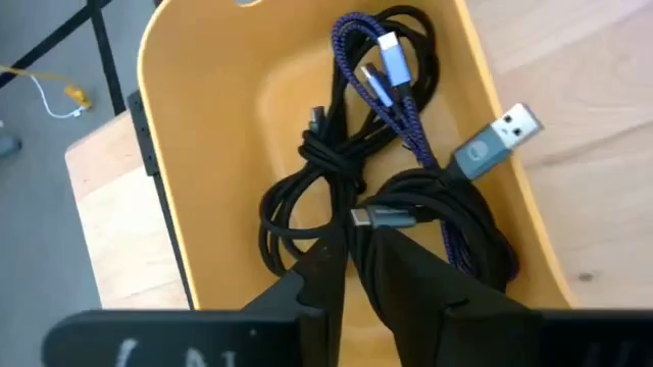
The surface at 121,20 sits 141.5 cm from the camera.
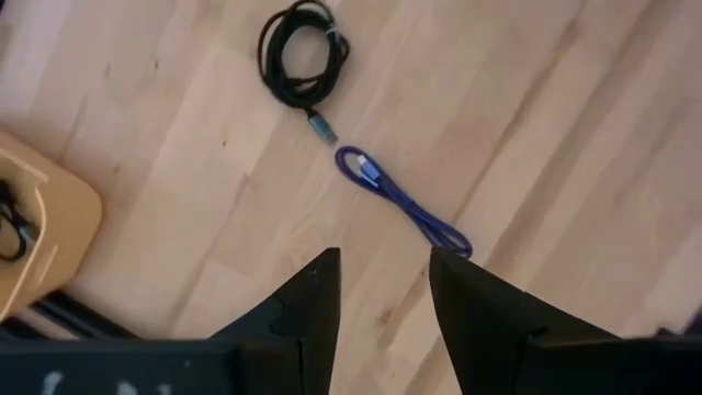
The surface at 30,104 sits 35.7 cm from the camera.
